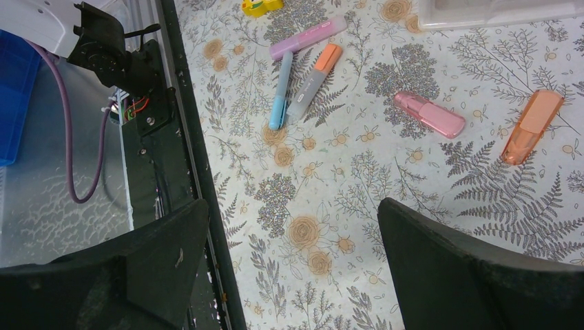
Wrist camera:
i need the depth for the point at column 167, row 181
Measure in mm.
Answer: 473 millimetres
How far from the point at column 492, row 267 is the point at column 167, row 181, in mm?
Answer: 478 millimetres
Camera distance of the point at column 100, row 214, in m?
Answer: 0.508 metres
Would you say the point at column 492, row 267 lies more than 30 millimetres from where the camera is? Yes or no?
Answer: Yes
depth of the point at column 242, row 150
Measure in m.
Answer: 0.438 metres
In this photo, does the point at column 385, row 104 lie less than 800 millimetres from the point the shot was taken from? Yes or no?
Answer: Yes
